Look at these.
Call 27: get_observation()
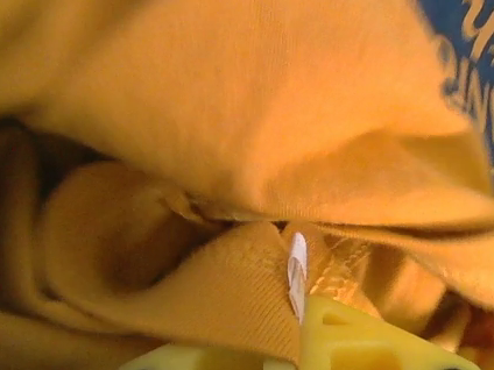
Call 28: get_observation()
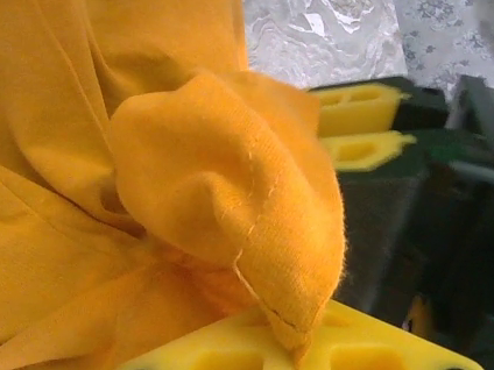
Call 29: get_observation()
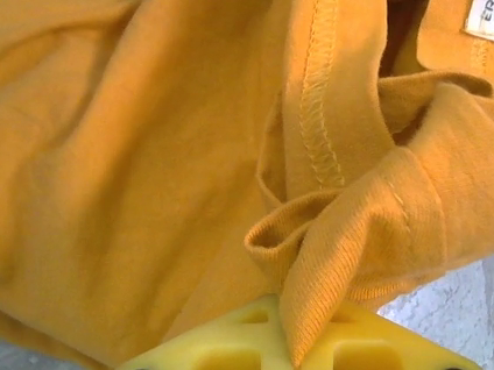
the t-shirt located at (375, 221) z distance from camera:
7 cm.
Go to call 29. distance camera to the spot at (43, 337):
18 cm.
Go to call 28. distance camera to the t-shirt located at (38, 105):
17 cm.
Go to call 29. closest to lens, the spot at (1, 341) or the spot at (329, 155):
The spot at (329, 155).
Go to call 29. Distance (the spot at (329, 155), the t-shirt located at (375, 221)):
3 cm.
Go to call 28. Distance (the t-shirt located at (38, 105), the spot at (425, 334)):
15 cm.
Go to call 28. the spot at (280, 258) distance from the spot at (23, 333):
13 cm.
